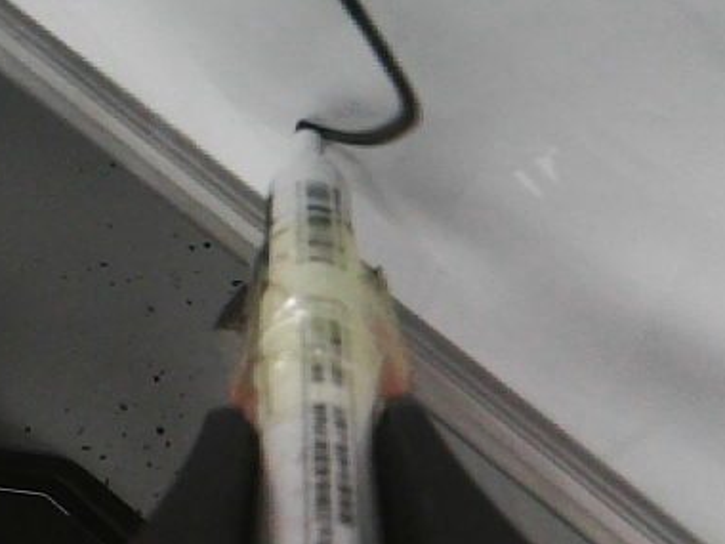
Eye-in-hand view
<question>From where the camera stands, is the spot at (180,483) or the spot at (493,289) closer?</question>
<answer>the spot at (180,483)</answer>
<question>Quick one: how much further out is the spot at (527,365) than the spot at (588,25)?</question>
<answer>5.3 cm</answer>
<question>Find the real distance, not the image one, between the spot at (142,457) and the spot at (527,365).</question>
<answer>91.3 cm</answer>
